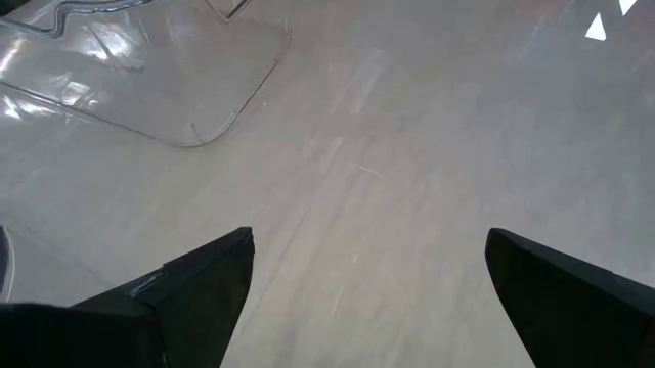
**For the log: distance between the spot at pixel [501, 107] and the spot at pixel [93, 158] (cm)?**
Looks like 29.8 cm.

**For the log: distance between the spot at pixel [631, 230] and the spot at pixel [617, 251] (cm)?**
Looks like 2.1 cm.

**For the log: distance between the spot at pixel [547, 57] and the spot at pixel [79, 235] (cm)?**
Looks like 37.9 cm.

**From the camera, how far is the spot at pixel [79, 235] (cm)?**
It's 19.5 cm away.

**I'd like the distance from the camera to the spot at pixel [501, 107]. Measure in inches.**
9.9 in or so.

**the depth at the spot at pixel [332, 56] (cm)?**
The depth is 28.1 cm.

